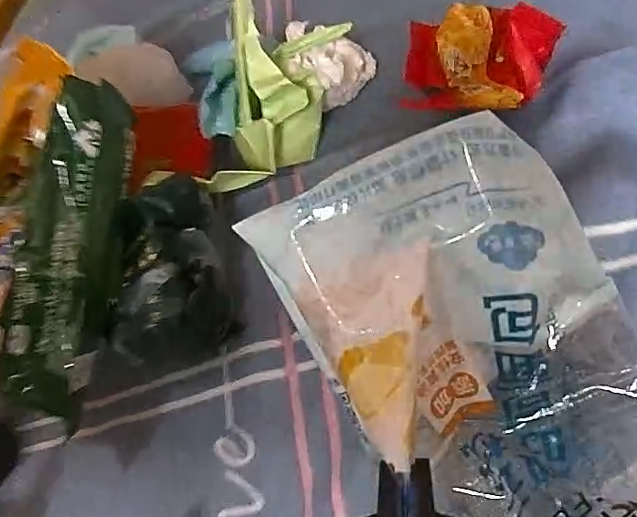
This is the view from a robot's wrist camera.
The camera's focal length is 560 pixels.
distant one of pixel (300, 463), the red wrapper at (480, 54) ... the red wrapper at (480, 54)
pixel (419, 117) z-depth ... 25.2 centimeters
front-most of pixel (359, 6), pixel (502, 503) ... pixel (502, 503)
